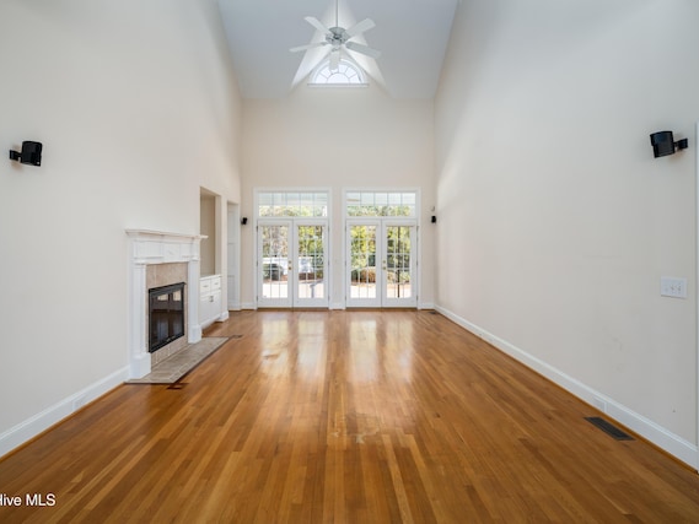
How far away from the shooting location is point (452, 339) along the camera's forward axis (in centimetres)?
518

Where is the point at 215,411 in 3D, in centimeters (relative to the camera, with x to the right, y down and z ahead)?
(-102, 114, 276)

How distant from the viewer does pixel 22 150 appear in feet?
7.26

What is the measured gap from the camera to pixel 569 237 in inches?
127

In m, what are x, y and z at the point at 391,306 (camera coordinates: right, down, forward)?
(0.89, 0.95, 7.92)

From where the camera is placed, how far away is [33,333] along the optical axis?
2349 millimetres

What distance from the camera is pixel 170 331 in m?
4.24

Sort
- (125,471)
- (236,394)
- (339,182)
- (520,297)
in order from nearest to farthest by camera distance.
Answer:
1. (125,471)
2. (236,394)
3. (520,297)
4. (339,182)

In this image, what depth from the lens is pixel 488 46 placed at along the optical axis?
4977 mm

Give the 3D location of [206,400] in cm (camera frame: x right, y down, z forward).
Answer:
(-117, 114, 297)

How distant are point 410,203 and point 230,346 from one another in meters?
4.90

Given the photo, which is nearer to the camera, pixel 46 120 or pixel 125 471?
pixel 125 471

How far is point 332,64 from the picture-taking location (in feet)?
18.8

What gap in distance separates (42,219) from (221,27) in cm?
549

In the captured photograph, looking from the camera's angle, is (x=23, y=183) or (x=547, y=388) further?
(x=547, y=388)

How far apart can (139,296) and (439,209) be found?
18.8ft

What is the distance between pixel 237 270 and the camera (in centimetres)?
756

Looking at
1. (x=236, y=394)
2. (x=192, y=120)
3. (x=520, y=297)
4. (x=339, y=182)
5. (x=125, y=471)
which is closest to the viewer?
(x=125, y=471)

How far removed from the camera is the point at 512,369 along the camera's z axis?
3845 mm

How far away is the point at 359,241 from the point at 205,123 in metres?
3.74

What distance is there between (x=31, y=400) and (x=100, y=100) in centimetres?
239

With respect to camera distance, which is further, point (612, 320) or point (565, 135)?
point (565, 135)

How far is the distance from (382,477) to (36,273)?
2536 millimetres
